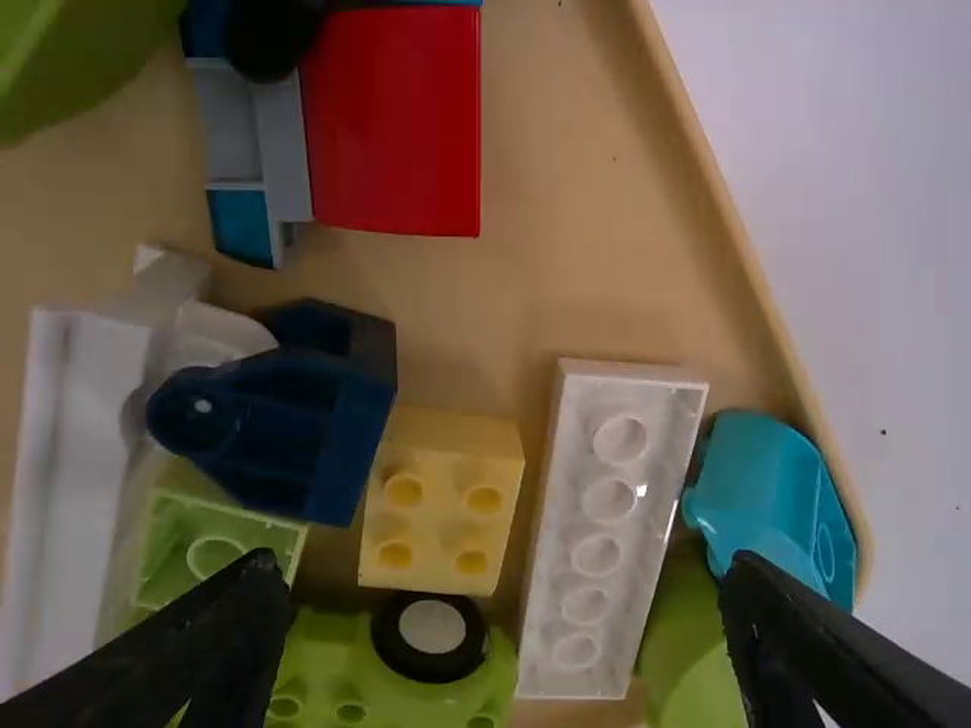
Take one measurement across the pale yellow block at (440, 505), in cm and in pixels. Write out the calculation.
True span ≈ 4.2 cm
Edges: (427, 591), (455, 412)
Span in the image = √((455 − 427)² + (591 − 412)²) = 181 px
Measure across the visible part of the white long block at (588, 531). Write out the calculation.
True span ≈ 3.3 cm
Edges: (536, 523), (667, 544)
Span in the image = √((667 − 536)² + (544 − 523)²) = 133 px
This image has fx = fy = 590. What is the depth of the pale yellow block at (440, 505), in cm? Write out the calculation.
Depth = focal length × true span ÷ span in the image = 590 × 4.2 ÷ 181 = 13.7 cm
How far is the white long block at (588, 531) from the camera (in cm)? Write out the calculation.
Depth = focal length × true span ÷ span in the image = 590 × 3.3 ÷ 133 = 14.6 cm
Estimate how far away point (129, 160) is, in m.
0.12
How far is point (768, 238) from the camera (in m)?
0.13
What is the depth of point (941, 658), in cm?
19.0
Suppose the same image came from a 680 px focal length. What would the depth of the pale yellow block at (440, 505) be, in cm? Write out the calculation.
Depth = focal length × true span ÷ span in the image = 680 × 4.2 ÷ 181 = 15.8 cm
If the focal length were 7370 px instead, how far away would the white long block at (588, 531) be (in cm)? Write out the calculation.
Depth = focal length × true span ÷ span in the image = 7370 × 3.3 ÷ 133 = 182.9 cm
